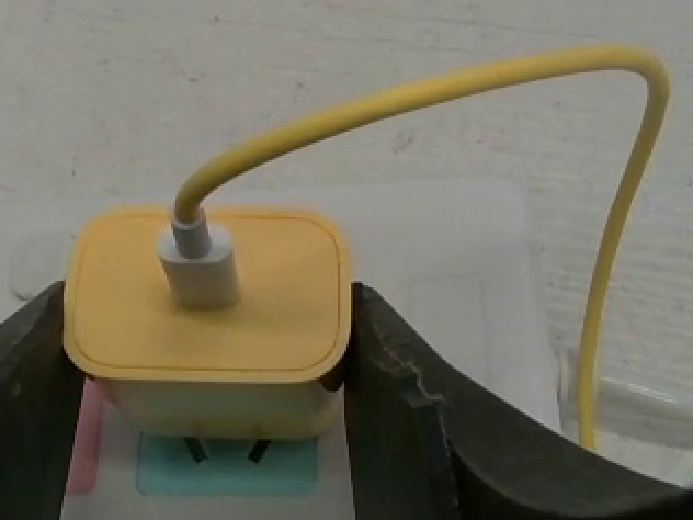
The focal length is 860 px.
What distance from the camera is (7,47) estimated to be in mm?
233

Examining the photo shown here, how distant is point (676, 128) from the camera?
20.8cm

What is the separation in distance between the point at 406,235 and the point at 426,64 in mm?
55

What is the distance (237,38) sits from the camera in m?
0.23

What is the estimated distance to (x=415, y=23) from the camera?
0.741 feet

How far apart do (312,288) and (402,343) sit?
0.053 feet

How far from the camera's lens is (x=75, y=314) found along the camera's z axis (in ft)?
0.40

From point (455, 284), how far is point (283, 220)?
0.202 feet

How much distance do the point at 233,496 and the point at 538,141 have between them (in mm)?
109

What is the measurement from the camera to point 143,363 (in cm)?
12.0

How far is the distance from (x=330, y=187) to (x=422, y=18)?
5.9 cm

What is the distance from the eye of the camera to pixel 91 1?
9.37 inches

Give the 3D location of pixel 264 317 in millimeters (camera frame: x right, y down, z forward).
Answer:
(-12, 8, 125)

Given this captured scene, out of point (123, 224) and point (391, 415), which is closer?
point (391, 415)

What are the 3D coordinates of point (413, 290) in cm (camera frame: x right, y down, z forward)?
(1.4, 0.6, 18.3)

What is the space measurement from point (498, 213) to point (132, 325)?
0.10 m

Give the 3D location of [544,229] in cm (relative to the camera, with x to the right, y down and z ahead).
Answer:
(4.4, -0.7, 19.9)

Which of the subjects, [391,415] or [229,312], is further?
[229,312]

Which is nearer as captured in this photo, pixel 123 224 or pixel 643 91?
pixel 123 224

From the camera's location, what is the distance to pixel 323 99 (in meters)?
0.22

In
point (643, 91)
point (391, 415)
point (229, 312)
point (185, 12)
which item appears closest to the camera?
point (391, 415)

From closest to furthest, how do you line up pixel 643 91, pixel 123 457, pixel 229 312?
pixel 229 312, pixel 123 457, pixel 643 91

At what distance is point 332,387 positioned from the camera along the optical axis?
0.435 feet
